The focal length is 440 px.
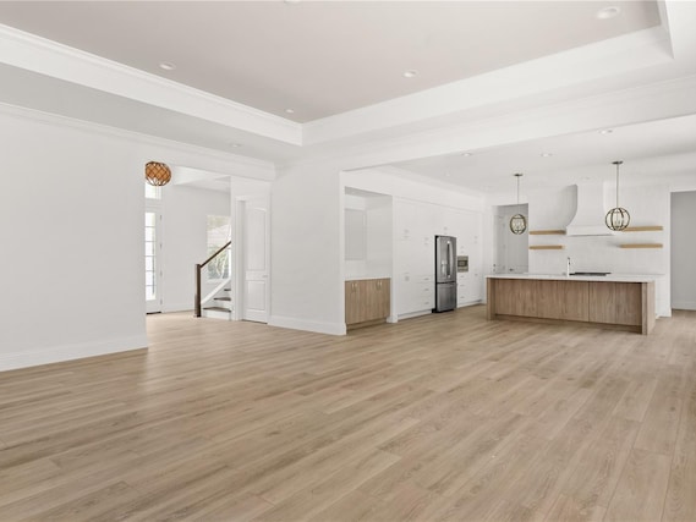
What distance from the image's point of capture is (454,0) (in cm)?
318

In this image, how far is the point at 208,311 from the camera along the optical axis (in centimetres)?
908

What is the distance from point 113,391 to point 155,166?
11.3 feet

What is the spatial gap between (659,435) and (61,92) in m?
5.61

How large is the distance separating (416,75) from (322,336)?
12.4ft

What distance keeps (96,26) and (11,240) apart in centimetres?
253

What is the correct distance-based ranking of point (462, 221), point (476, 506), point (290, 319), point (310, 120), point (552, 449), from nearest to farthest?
point (476, 506), point (552, 449), point (310, 120), point (290, 319), point (462, 221)

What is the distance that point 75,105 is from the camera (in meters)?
4.61

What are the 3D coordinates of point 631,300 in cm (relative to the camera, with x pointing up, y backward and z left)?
(-61, -681, -445)

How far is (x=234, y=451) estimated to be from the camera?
265 cm

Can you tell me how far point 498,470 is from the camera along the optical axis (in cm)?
238

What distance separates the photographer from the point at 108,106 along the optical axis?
4630 mm

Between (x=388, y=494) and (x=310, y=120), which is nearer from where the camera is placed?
(x=388, y=494)

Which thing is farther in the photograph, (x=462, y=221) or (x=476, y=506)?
(x=462, y=221)

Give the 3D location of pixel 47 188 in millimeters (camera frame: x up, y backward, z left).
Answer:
(798, -5013, 3323)

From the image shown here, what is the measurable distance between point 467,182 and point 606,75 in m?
5.52

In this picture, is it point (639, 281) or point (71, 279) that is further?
point (639, 281)

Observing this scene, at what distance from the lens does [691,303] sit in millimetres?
9432

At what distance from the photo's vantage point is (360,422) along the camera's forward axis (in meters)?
3.09

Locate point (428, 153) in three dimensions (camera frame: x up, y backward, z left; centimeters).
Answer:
(134, -549, -101)

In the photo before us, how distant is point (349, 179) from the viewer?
6894 millimetres

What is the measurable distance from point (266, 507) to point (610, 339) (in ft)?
19.0

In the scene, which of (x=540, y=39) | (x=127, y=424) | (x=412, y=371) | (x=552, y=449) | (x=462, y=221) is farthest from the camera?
(x=462, y=221)
